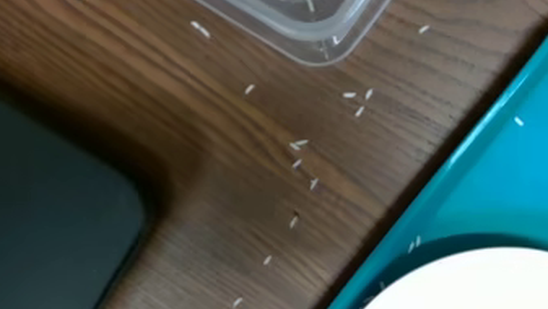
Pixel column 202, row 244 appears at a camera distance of 29.1 centimeters.
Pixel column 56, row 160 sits 28.8 centimeters from the camera.
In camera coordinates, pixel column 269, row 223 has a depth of 28.5 centimeters.
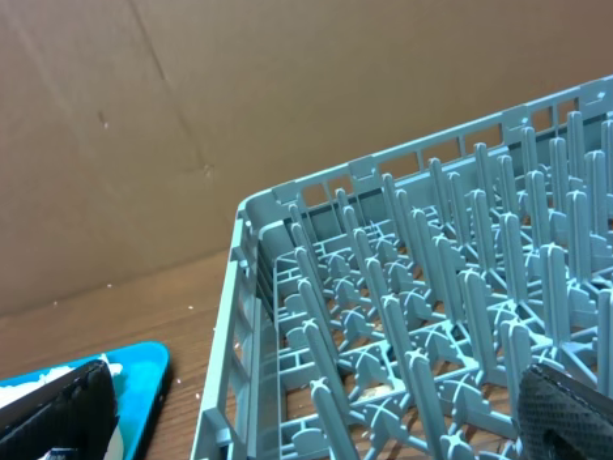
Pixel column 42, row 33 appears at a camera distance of 51.9 centimeters.
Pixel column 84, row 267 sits 66.5 centimeters from the camera.
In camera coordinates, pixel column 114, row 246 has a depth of 64.9 centimeters.
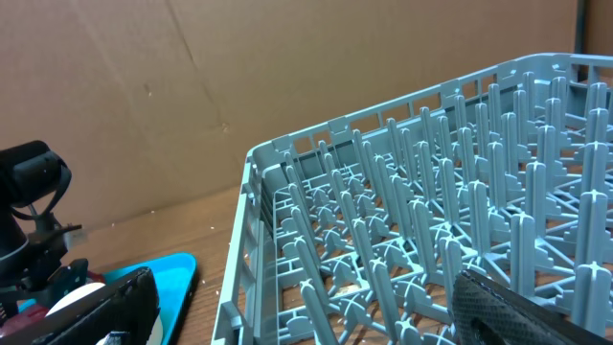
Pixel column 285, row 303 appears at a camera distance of 32.7 centimeters.
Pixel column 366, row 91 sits 57.4 centimeters from the camera.
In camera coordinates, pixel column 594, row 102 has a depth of 38.0 centimeters.
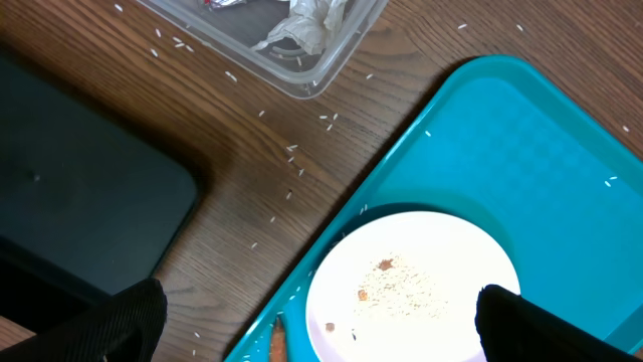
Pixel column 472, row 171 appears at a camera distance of 27.9 centimeters.
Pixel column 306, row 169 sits 28.0 centimeters from the camera.
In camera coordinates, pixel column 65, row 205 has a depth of 27.8 centimeters.
